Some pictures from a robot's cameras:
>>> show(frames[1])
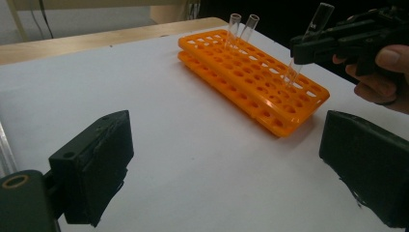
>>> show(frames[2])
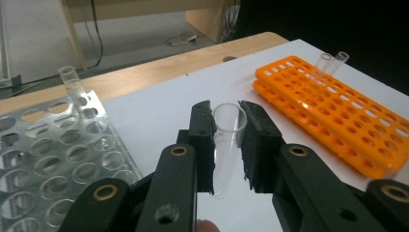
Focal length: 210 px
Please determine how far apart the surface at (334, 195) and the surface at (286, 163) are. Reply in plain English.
The surface at (286, 163) lies at a distance from the surface at (334, 195) of about 17 millimeters.
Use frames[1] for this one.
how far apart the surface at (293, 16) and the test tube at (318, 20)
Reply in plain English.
The real-world distance between the surface at (293, 16) and the test tube at (318, 20) is approximately 979 millimeters.
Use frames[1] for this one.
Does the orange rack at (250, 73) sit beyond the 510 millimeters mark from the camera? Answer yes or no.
no
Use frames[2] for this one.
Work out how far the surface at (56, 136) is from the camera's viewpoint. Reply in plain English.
The surface at (56, 136) has a depth from the camera of 199 millimeters.
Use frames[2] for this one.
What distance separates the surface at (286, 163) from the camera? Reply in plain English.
The surface at (286, 163) has a depth from the camera of 68 millimeters.
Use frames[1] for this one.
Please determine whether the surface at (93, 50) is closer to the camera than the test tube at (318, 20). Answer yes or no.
no
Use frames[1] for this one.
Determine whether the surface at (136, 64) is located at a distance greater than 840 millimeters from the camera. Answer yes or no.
no
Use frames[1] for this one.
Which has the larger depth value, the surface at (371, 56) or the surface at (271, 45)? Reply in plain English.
From the camera's viewpoint, the farther of the surface at (371, 56) and the surface at (271, 45) is the surface at (271, 45).
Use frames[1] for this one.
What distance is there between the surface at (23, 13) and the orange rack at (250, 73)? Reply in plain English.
Measured point to point, the surface at (23, 13) and the orange rack at (250, 73) are 1593 millimeters apart.
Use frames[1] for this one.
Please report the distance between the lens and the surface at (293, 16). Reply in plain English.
The z-distance from the camera to the surface at (293, 16) is 1062 millimeters.
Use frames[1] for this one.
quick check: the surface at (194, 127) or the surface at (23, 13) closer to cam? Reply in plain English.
In the depth comparison of the surface at (194, 127) and the surface at (23, 13), the closer one is the surface at (194, 127).
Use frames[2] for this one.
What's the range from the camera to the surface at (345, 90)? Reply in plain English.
The depth of the surface at (345, 90) is 364 millimeters.
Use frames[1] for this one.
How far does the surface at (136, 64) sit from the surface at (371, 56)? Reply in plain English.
The straight-line distance between the surface at (371, 56) and the surface at (136, 64) is 333 millimeters.
